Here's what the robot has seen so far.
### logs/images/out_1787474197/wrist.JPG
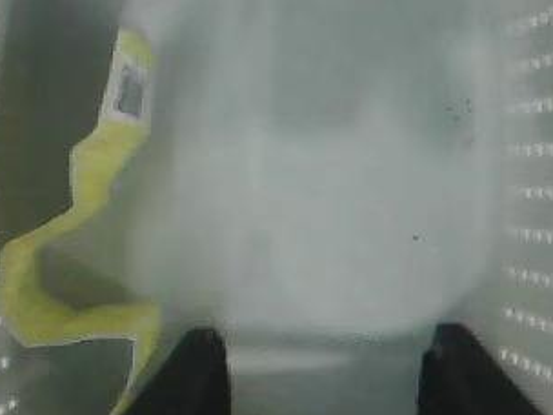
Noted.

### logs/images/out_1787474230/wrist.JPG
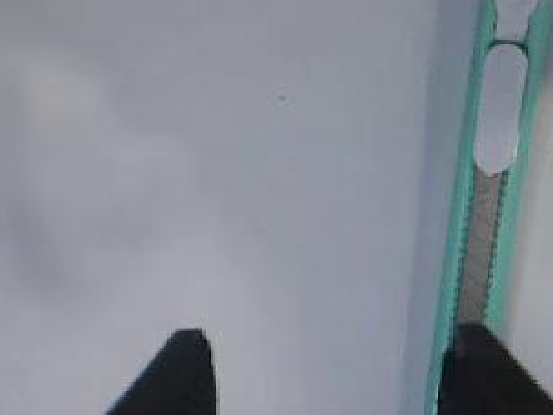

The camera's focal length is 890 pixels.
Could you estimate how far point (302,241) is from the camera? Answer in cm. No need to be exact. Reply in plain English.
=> The depth is 22 cm.
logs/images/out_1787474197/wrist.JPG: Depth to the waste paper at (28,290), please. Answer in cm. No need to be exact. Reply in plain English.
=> The camera is 22 cm from the waste paper at (28,290).
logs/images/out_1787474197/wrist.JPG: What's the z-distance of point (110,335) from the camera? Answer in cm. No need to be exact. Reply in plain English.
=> Maybe 22 cm.
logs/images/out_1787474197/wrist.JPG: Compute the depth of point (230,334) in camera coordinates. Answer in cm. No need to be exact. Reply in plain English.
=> Its depth is about 23 cm.
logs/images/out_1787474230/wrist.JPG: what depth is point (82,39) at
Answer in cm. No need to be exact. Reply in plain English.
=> It's about 22 cm away.
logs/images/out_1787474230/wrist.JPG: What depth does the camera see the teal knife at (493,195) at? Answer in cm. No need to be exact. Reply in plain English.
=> 19 cm, roughly.
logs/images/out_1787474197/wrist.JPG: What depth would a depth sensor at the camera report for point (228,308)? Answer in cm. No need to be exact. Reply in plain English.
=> Roughly 23 cm from the viewpoint.
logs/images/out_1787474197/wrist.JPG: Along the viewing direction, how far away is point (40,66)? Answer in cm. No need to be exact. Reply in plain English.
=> Depth: 22 cm.
